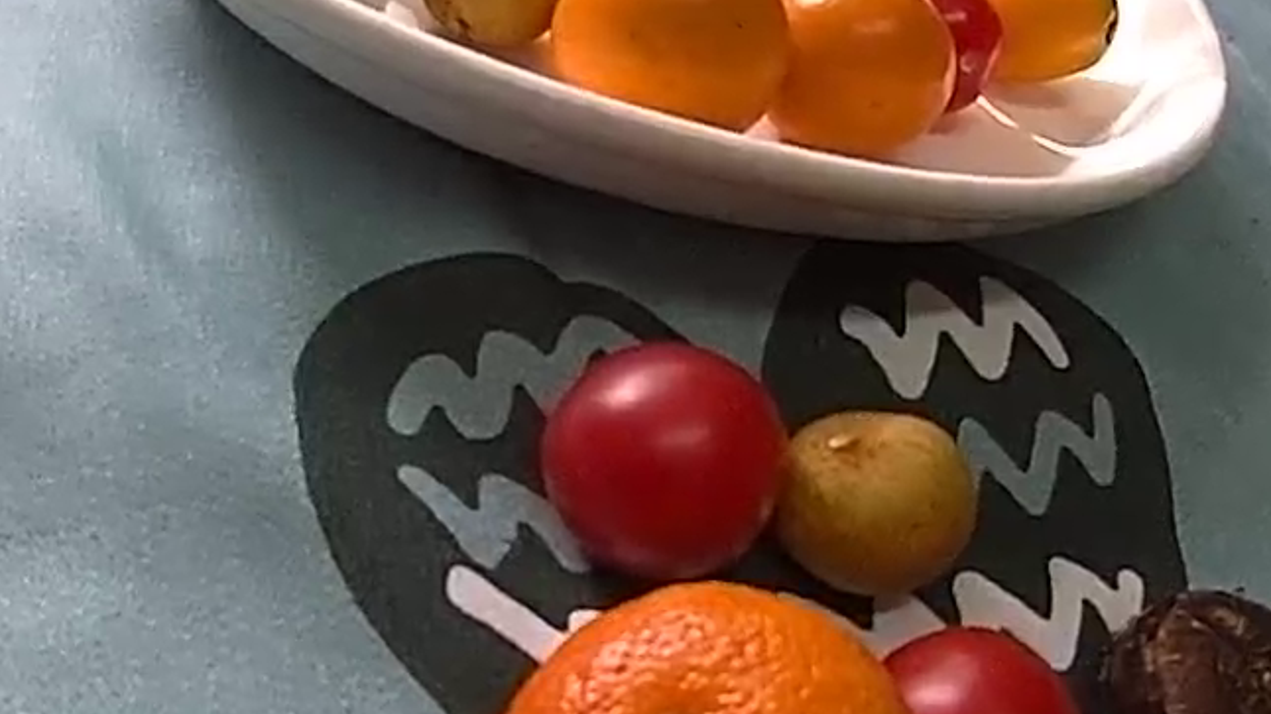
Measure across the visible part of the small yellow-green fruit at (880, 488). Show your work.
True size ≈ 2.5 cm
Endpoints: (860, 595), (895, 411)
Apparent size = √((895 − 860)² + (595 − 411)²) = 187 px
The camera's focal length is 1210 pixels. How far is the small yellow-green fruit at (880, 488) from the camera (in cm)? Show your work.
Distance = focal length × true size / apparent size = 1210 × 2.5 / 187 = 16.2 cm
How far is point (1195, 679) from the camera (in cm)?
15.5
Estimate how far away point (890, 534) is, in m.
0.16
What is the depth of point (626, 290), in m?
0.19
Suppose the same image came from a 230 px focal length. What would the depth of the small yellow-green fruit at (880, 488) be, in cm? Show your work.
Distance = focal length × true size / apparent size = 230 × 2.5 / 187 = 3.1 cm
